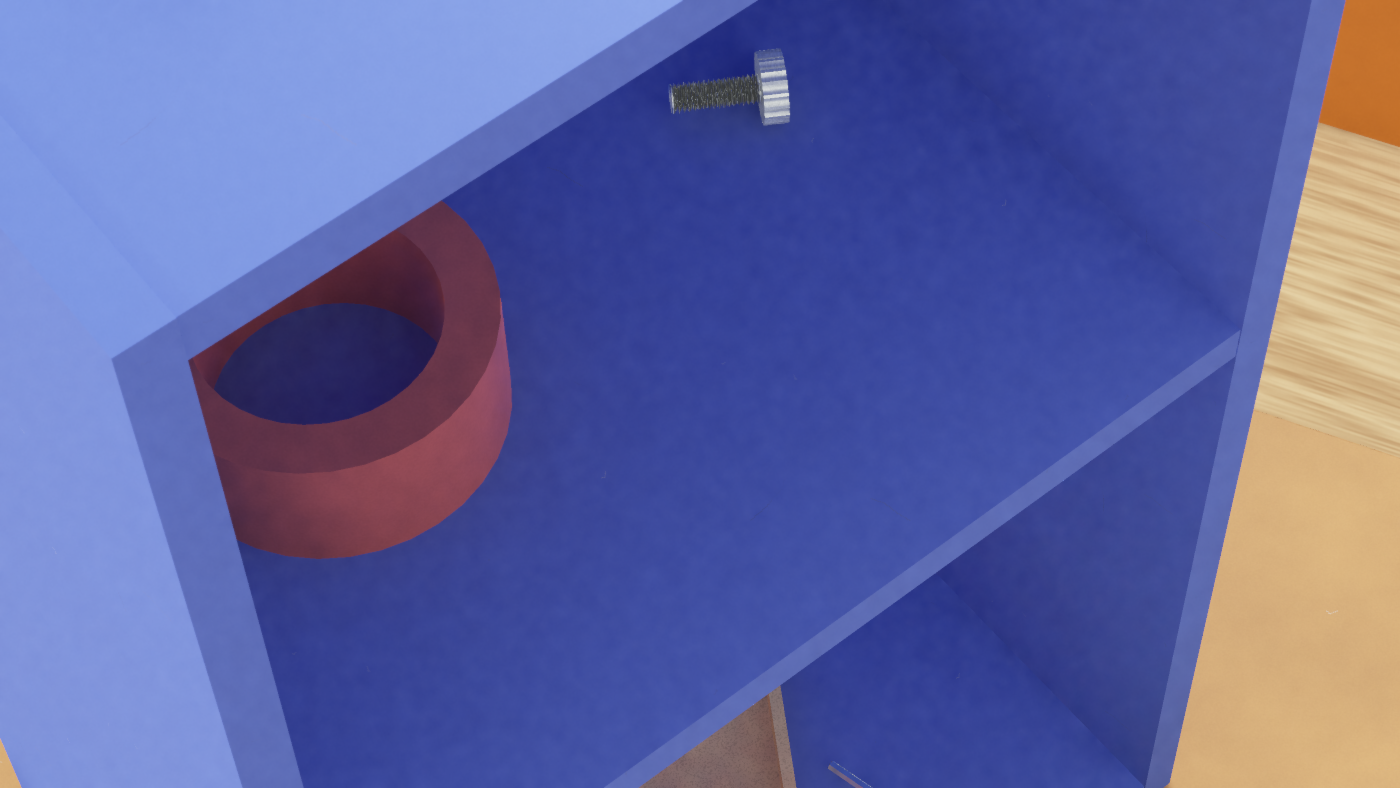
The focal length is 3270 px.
The nearer to the camera, of the surface at (884, 746) and the surface at (1211, 141), is the surface at (1211, 141).
The bolt at pixel (742, 90) and the surface at (339, 198) are 41 cm apart.
Relative to the camera, the bolt at pixel (742, 90) sits at a depth of 105 cm.
In camera coordinates, the surface at (350, 326) has a depth of 102 cm.
The camera is separated from the surface at (1034, 662) by 129 cm.
Measured in 3D, the distance from the surface at (723, 561) to the surface at (884, 746) is 34 cm.
In this image, the depth of the surface at (339, 198) is roughly 65 cm.
